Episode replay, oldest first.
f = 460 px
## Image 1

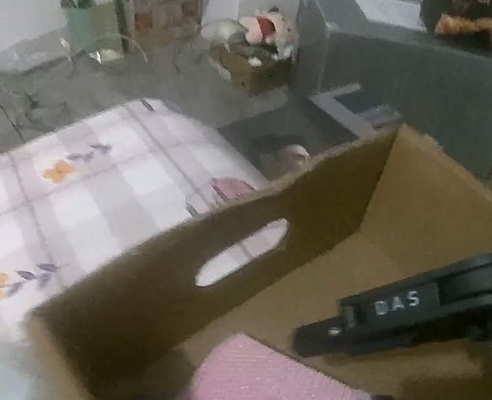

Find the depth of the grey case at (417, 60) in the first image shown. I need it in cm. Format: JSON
{"estimate_cm": 96.7}
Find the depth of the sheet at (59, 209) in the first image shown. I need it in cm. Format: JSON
{"estimate_cm": 41.2}
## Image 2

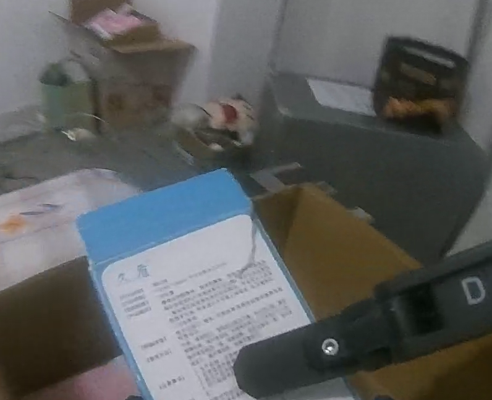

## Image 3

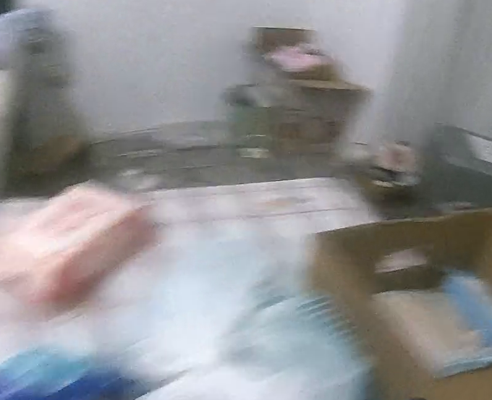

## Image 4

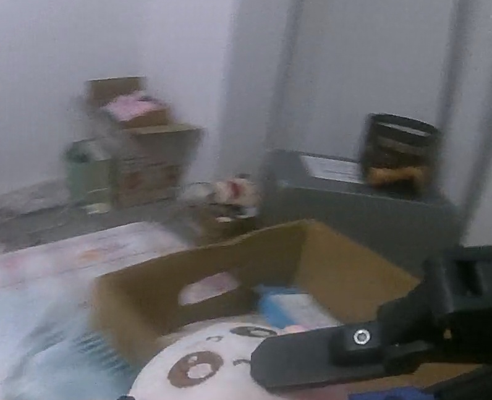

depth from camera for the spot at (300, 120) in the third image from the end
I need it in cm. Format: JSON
{"estimate_cm": 104.6}
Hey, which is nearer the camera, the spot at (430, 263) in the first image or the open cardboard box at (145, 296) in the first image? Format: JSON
{"estimate": "open cardboard box at (145, 296) in the first image"}
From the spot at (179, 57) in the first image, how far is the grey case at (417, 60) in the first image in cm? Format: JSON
{"estimate_cm": 90.8}
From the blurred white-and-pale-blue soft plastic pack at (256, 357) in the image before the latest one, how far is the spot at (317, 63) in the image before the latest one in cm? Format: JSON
{"estimate_cm": 172.9}
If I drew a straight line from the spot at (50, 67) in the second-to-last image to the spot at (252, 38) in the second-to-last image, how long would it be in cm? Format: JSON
{"estimate_cm": 90.9}
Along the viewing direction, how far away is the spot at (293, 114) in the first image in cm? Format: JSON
{"estimate_cm": 63.5}
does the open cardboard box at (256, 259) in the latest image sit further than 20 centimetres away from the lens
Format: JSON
{"estimate": true}
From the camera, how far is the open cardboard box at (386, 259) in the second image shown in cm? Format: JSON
{"estimate_cm": 34.4}
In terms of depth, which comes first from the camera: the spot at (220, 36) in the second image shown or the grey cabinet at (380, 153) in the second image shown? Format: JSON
{"estimate": "grey cabinet at (380, 153) in the second image shown"}
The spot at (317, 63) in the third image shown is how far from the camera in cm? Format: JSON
{"estimate_cm": 186.6}
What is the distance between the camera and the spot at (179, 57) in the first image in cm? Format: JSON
{"estimate_cm": 160.5}
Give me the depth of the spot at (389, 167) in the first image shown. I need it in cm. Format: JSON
{"estimate_cm": 35.8}
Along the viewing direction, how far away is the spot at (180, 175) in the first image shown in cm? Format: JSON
{"estimate_cm": 45.4}
